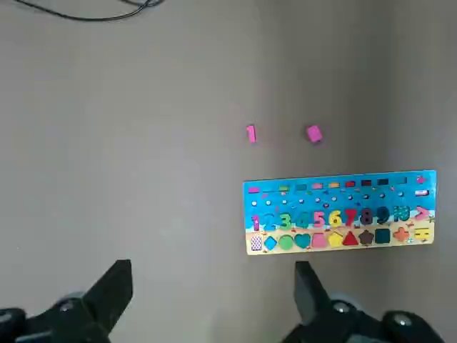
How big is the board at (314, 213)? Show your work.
Physical span ≈ 44.7 cm
Edges: (244, 218), (435, 206)
Apparent span = √((435 - 244)² + (218 - 206)²) = 191 px
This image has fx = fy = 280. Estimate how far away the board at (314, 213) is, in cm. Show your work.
Depth = focal length × physical span / apparent span = 280 × 44.7 / 191 = 65.5 cm
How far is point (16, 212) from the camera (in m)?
0.667
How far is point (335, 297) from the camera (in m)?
0.680
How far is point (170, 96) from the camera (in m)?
0.625
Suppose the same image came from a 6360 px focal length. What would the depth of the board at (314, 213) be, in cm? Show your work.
Depth = focal length × physical span / apparent span = 6360 × 44.7 / 191 = 1488.4 cm
